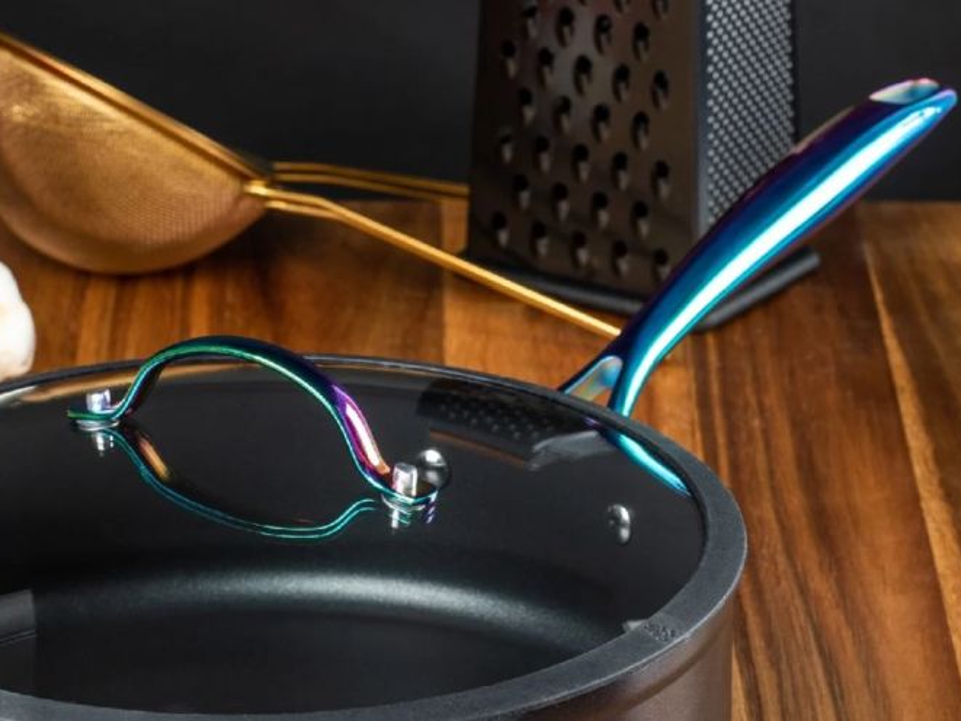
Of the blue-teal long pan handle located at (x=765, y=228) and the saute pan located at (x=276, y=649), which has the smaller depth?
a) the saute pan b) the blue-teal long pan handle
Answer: a
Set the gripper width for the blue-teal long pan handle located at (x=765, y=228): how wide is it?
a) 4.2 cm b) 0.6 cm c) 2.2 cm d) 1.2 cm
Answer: c
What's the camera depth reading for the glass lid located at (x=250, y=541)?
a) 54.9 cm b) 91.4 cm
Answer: b
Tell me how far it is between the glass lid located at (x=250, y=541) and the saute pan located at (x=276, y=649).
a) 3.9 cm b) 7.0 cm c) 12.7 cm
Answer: a
